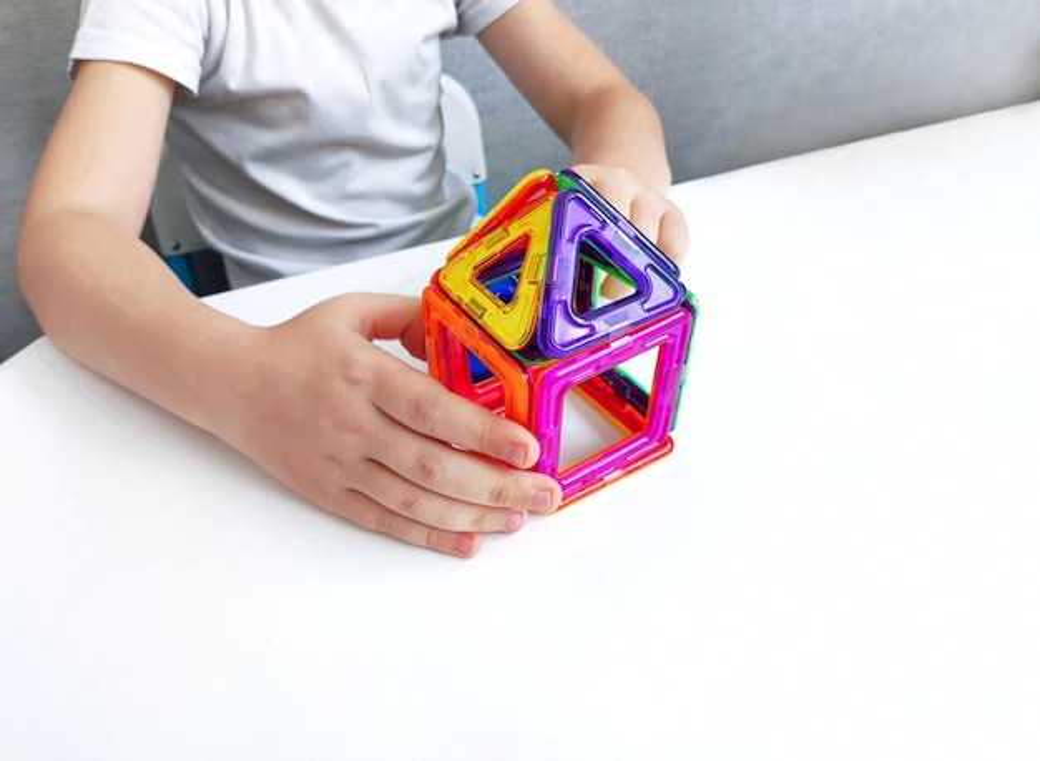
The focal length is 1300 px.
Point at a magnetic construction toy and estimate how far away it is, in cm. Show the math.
Position in the image: (562, 326)
Edges: (495, 206), (645, 462)
Span in the image = sqrt((645 - 495)^2 + (462 - 206)^2) = 297 px
True span ≈ 12.3 cm
Depth = focal length * true span / span in the image = 1300 * 12.3 / 297 = 53.8 cm
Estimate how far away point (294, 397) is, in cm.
56.9
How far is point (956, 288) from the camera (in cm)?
70.3
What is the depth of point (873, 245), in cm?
73.5
